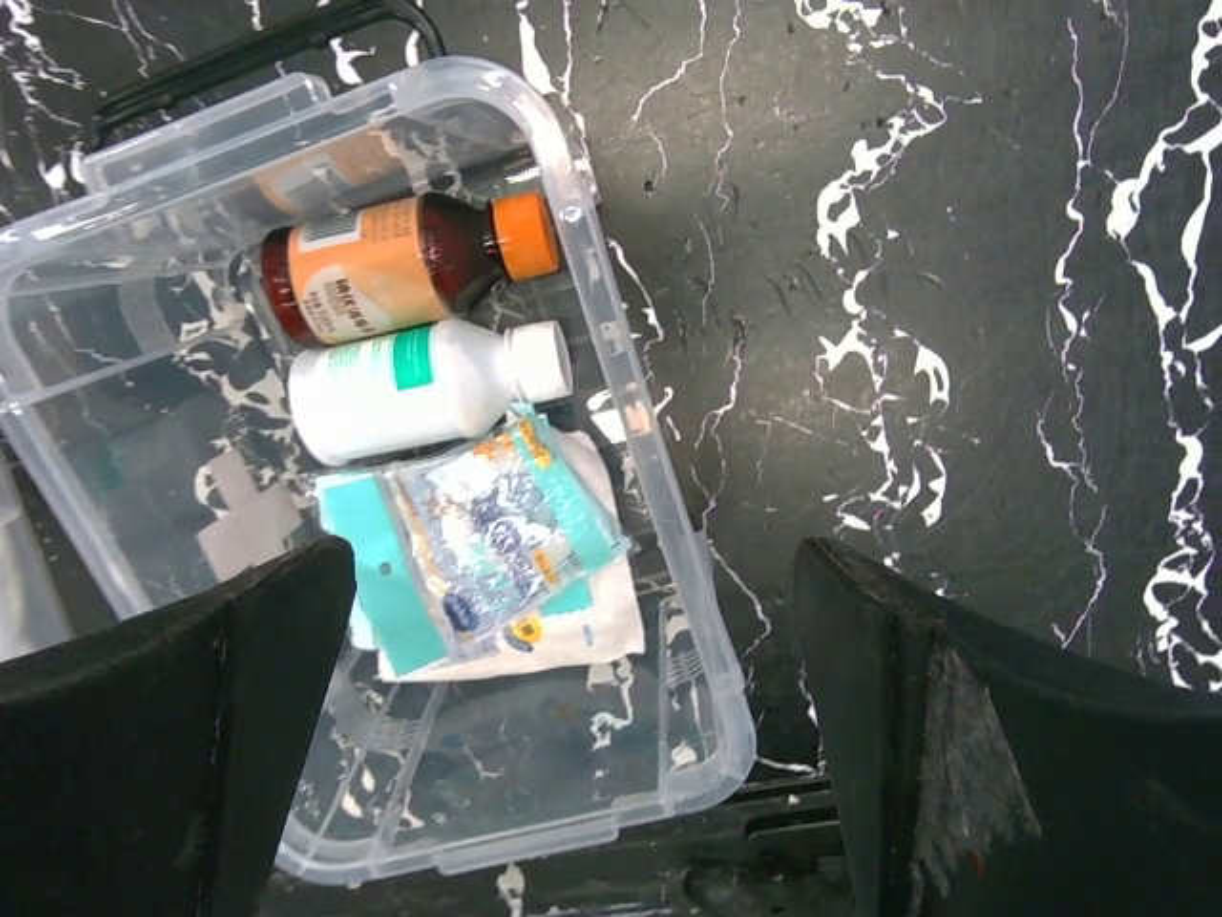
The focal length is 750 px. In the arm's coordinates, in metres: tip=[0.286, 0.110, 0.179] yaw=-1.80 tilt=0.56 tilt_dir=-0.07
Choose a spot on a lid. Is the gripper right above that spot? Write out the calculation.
Lid: at (520, 218)
Spot straight below the gripper: (622, 376)
Offset right in the picture ≈ -0.034 m
Offset up in the picture ≈ 0.061 m
Picture right, in the arm's axes = (cos(yaw), sin(yaw)) = (cos(-1.80), sin(-1.80)) = (-0.227, -0.974)
Picture up, in the arm's axes = (-sin(yaw), cos(yaw)) = (0.974, -0.227)
Move = offset right × picture right + offset up × picture up = -0.034 × (-0.227, -0.974) + 0.061 × (0.974, -0.227) = (0.067, 0.019) m
Target = tip + move = (0.286, 0.110) + (0.067, 0.019) = (0.353, 0.129) m
Length of the move = √(0.067² + 0.019²) = 0.070 m
Lined up (within 0.02 m)? 0.070 ≥ 0.02, so no
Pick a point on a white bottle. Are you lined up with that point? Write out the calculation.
White bottle: at (430, 383)
Spot straight below the gripper: (622, 376)
Offset right in the picture ≈ -0.066 m
Offset up in the picture ≈ 0.005 m
Picture right, in the arm's axes = (cos(yaw), sin(yaw)) = (cos(-1.80), sin(-1.80)) = (-0.227, -0.974)
Picture up, in the arm's axes = (-sin(yaw), cos(yaw)) = (0.974, -0.227)
Move = offset right × picture right + offset up × picture up = -0.066 × (-0.227, -0.974) + 0.005 × (0.974, -0.227) = (0.020, 0.063) m
Target = tip + move = (0.286, 0.110) + (0.020, 0.063) = (0.306, 0.173) m
Length of the move = √(0.020² + 0.063²) = 0.066 m
Lined up (within 0.02 m)? 0.066 ≥ 0.02, so no
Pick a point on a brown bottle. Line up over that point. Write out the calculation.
Brown bottle: at (409, 262)
Spot straight below the gripper: (622, 376)
Offset right in the picture ≈ -0.070 m
Offset up in the picture ≈ 0.047 m
Picture right, in the arm's axes = (cos(yaw), sin(yaw)) = (cos(-1.80), sin(-1.80)) = (-0.227, -0.974)
Picture up, in the arm's axes = (-sin(yaw), cos(yaw)) = (0.974, -0.227)
Move = offset right × picture right + offset up × picture up = -0.070 × (-0.227, -0.974) + 0.047 × (0.974, -0.227) = (0.062, 0.058) m
Target = tip + move = (0.286, 0.110) + (0.062, 0.058) = (0.348, 0.168) m
Length of the move = √(0.062² + 0.058²) = 0.085 m
Lined up before moving (within 0.02 m)? 0.085 ≥ 0.02, so no
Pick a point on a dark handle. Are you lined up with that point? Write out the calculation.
Dark handle: at (302, 33)
Spot straight below the gripper: (622, 376)
Offset right in the picture ≈ -0.119 m
Offset up in the picture ≈ 0.125 m
Picture right, in the arm's axes = (cos(yaw), sin(yaw)) = (cos(-1.80), sin(-1.80)) = (-0.227, -0.974)
Picture up, in the arm's axes = (-sin(yaw), cos(yaw)) = (0.974, -0.227)
Move = offset right × picture right + offset up × picture up = -0.119 × (-0.227, -0.974) + 0.125 × (0.974, -0.227) = (0.149, 0.088) m
Target = tip + move = (0.286, 0.110) + (0.149, 0.088) = (0.435, 0.198) m
Length of the move = √(0.149² + 0.088²) = 0.173 m
Lined up (within 0.02 m)? 0.173 ≥ 0.02, so no
